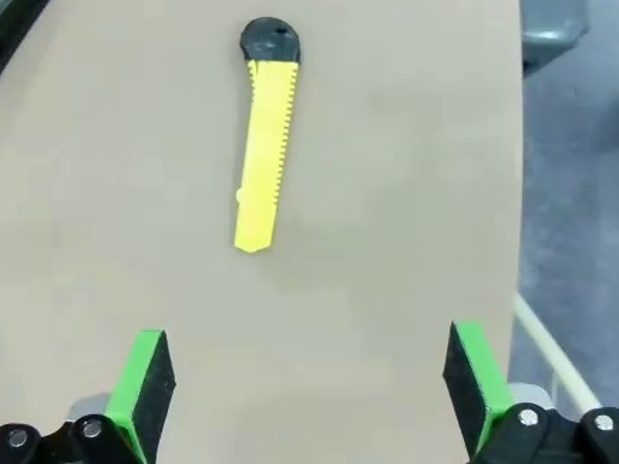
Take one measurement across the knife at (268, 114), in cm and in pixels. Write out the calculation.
Actual span ≈ 14.5 cm
Edges: (264, 250), (271, 18)
Span in the image = √((271 - 264)² + (250 - 18)²) = 232 px
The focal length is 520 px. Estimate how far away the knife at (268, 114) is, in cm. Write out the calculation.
Distance from the camera = focal length × actual span / span in the image = 520 × 14.5 / 232 = 32.5 cm
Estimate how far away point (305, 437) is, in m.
0.340
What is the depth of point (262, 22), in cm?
30.5
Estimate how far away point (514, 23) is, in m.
0.330
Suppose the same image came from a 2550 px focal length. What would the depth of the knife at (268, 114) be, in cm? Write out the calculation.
Distance from the camera = focal length × actual span / span in the image = 2550 × 14.5 / 232 = 159.4 cm
